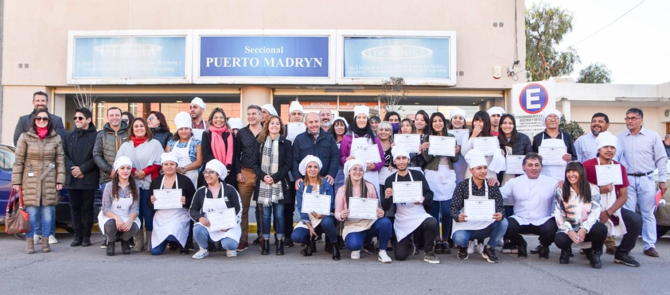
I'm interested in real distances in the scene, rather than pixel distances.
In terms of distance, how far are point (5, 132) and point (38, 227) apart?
11.9m

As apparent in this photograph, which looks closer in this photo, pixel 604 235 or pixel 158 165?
pixel 604 235

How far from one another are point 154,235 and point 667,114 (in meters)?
25.3

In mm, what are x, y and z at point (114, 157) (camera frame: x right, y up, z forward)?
(-3258, -147, 7809)

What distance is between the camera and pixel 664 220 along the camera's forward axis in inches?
323

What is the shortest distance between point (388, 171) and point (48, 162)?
4862 mm

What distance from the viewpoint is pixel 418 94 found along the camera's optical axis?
57.0 ft

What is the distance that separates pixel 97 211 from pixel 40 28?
1104cm

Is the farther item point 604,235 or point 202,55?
point 202,55

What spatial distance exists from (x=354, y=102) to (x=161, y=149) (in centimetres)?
1088

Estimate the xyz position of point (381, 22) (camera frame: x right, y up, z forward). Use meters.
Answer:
(1.50, 3.98, 16.84)

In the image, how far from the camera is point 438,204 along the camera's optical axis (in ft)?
24.8

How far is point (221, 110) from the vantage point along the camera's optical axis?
771 cm

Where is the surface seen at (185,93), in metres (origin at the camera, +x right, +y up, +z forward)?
(-4.98, 1.81, 17.53)

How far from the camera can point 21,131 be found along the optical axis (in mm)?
8781

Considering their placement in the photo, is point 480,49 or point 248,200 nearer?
point 248,200

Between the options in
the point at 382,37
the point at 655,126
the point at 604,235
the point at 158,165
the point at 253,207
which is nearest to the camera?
the point at 604,235

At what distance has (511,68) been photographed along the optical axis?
16.8 m

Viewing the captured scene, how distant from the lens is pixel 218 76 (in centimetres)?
1650

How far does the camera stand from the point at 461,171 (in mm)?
7871

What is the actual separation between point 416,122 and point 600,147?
2518 mm

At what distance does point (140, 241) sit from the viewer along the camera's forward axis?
752cm

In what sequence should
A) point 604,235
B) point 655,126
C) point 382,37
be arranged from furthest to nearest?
point 655,126, point 382,37, point 604,235
